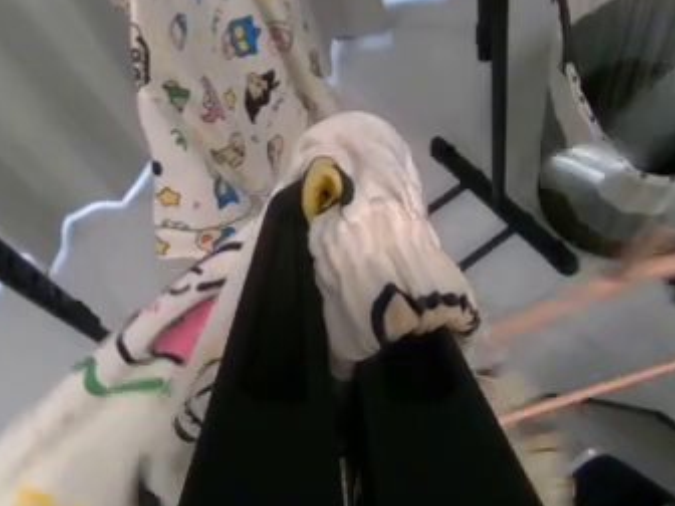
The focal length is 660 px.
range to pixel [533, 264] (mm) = 1296
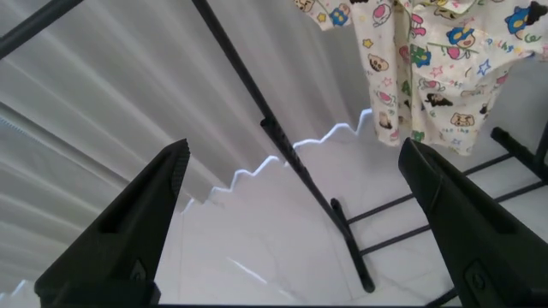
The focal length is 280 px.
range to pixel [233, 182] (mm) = 1581
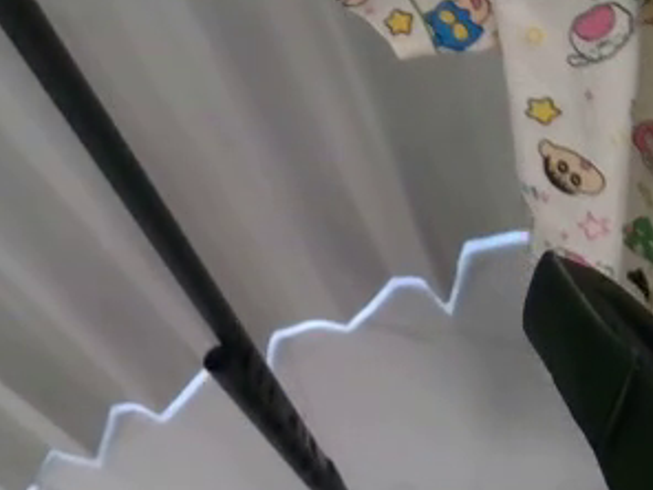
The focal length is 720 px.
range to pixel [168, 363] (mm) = 1359
